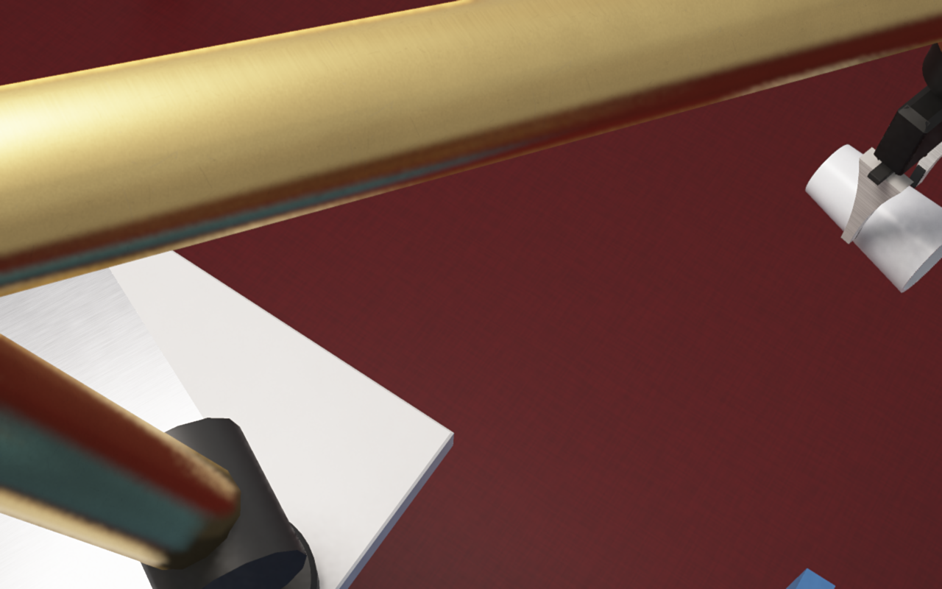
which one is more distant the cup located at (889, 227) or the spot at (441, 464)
The more distant is the spot at (441, 464).
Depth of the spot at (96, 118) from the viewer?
37.9 centimetres or so.
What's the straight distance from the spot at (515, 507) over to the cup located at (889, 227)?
Around 96.6 centimetres, point to point.
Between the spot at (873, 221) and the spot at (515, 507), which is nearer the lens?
The spot at (873, 221) is the nearer one.
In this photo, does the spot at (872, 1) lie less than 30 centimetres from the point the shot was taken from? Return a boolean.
False
